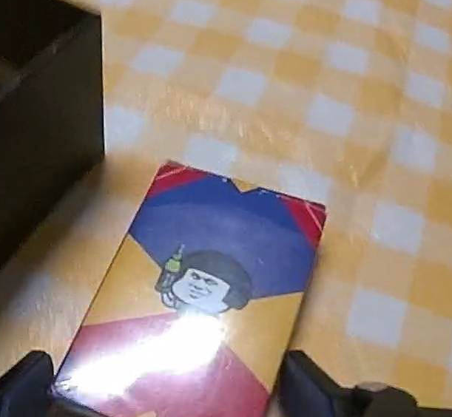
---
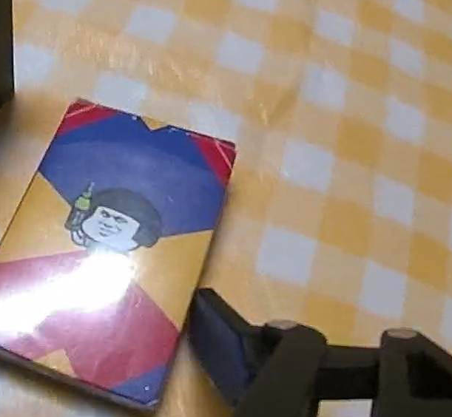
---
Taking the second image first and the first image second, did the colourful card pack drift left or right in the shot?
right

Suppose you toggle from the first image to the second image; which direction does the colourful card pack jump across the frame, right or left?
left

